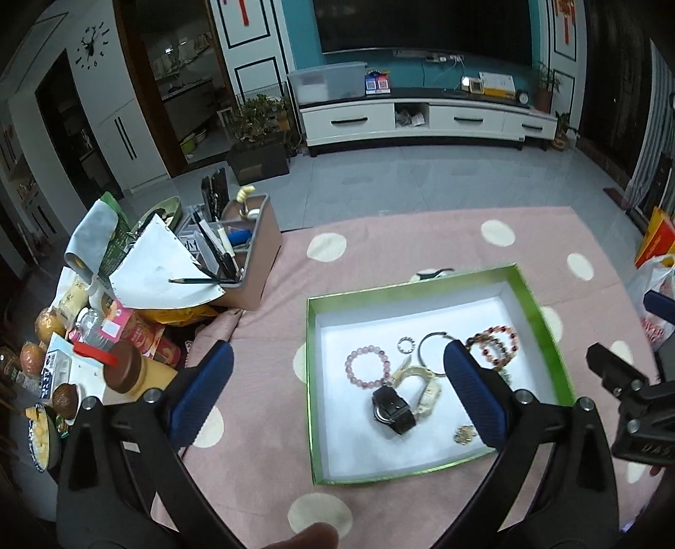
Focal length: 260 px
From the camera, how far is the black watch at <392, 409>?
21.2 cm
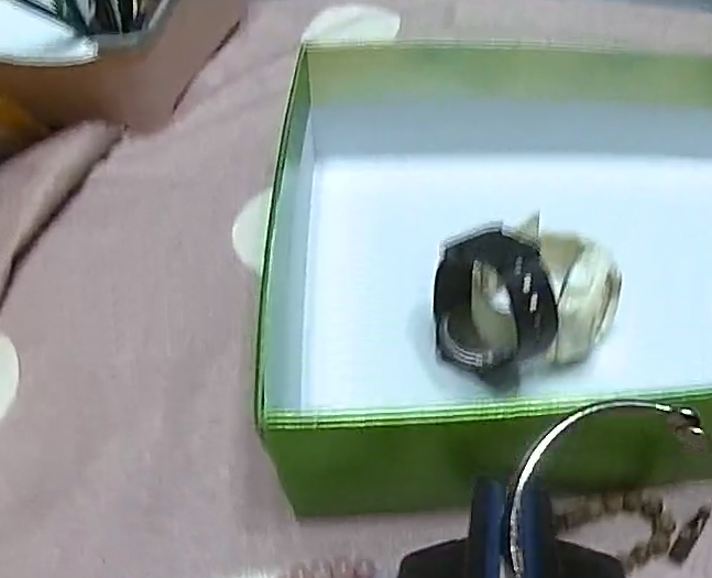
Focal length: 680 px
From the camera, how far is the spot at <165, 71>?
39.4 cm
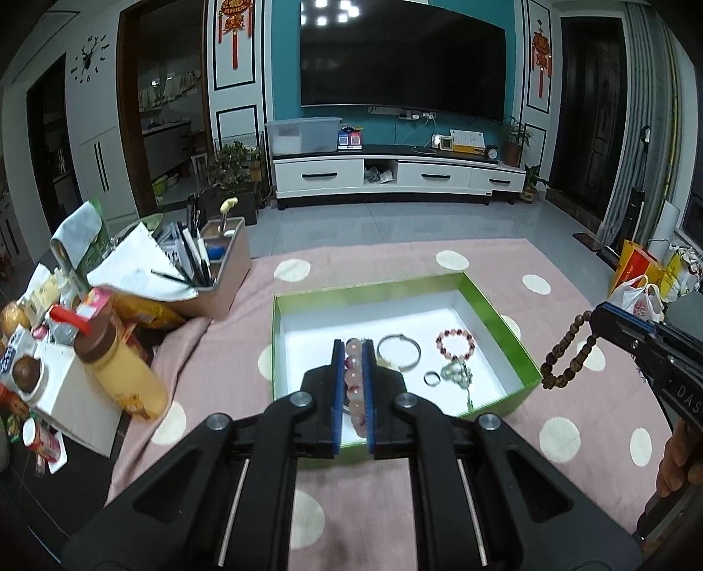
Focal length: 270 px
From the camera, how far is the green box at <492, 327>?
32.1 cm
